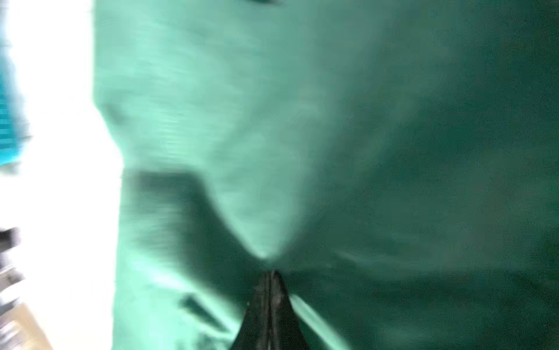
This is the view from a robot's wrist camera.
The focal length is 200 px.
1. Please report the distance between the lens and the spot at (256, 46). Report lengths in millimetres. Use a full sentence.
The distance from the camera to the spot at (256, 46) is 70 mm.
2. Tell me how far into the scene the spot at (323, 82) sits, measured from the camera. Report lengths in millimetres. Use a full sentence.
The image puts the spot at (323, 82) at a depth of 69 mm.
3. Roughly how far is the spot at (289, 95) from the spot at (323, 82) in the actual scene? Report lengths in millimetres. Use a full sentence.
Measured point to point, the spot at (289, 95) and the spot at (323, 82) are 13 mm apart.
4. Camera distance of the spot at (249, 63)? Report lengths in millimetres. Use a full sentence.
In this image, the depth of the spot at (249, 63) is roughly 71 mm.
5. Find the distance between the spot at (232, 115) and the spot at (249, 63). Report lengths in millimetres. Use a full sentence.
A string stretched from the spot at (232, 115) to the spot at (249, 63) would measure 19 mm.
